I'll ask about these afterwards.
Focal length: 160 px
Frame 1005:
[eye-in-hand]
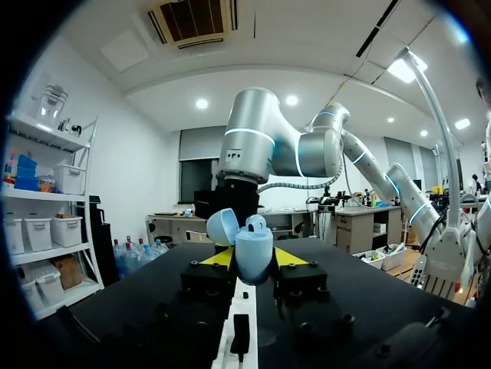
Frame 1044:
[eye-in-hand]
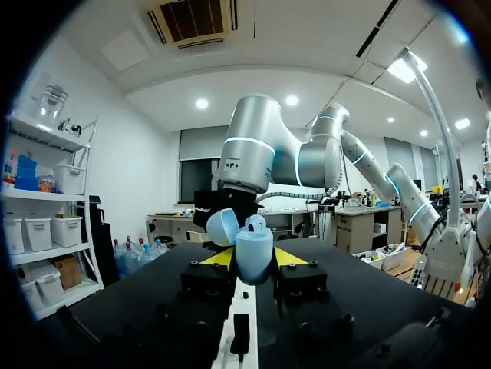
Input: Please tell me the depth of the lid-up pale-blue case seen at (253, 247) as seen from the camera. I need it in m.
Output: 0.11 meters
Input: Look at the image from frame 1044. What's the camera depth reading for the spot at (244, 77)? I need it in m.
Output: 1.68 meters
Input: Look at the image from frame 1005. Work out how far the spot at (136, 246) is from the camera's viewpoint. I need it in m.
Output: 1.47 meters
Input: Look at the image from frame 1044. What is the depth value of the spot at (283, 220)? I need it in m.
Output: 2.87 meters
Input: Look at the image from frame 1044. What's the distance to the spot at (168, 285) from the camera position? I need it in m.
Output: 0.30 meters
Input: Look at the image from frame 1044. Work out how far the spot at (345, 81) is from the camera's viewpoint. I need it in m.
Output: 1.55 meters
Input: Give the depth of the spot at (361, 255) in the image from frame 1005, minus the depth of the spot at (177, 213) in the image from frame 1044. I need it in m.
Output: -1.23 meters
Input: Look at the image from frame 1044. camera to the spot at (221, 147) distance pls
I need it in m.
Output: 3.14 meters
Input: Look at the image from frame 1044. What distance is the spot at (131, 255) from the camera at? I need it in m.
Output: 1.26 meters
